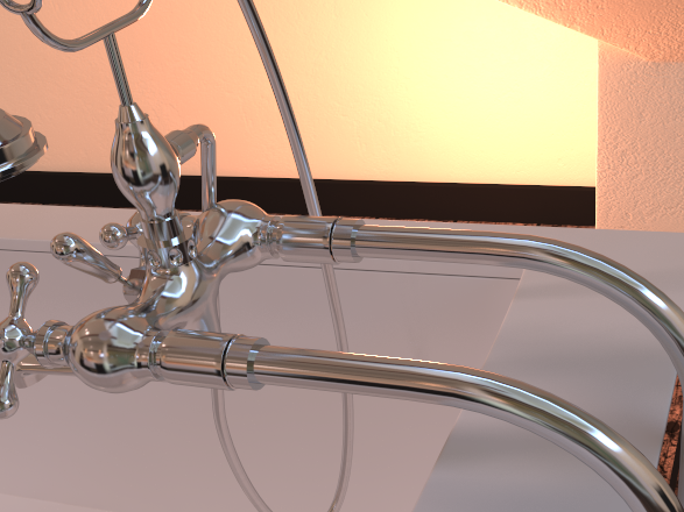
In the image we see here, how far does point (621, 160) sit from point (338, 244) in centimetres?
133

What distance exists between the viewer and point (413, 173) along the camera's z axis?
2675mm

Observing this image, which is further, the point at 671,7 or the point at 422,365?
the point at 671,7

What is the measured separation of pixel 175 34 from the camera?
2719mm

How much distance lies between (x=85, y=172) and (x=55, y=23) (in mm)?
435

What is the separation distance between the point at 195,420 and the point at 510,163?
1.56 metres

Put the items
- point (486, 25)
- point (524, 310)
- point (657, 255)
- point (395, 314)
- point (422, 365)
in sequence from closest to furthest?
point (422, 365) → point (524, 310) → point (657, 255) → point (395, 314) → point (486, 25)

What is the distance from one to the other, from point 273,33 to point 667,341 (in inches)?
83.3

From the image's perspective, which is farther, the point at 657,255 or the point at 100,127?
the point at 100,127

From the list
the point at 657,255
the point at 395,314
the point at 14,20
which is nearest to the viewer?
the point at 657,255

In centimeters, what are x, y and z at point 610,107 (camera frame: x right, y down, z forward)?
(47, -26, 184)

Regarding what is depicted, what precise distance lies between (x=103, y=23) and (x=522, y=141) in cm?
114

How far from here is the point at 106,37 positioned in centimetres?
56

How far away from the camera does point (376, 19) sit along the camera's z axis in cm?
251

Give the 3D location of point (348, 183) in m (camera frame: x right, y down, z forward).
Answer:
(0.02, -0.19, 2.73)

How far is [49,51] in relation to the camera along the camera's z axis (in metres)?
2.88

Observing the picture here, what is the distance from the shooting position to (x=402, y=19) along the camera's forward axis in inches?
97.8

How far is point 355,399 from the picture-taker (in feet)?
3.55

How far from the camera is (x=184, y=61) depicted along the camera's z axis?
2747mm

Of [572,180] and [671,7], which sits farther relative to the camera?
[572,180]

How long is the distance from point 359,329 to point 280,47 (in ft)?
5.61

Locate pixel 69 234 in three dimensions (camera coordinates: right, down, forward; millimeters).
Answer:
(-154, -12, 587)

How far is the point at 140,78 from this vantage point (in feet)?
9.26
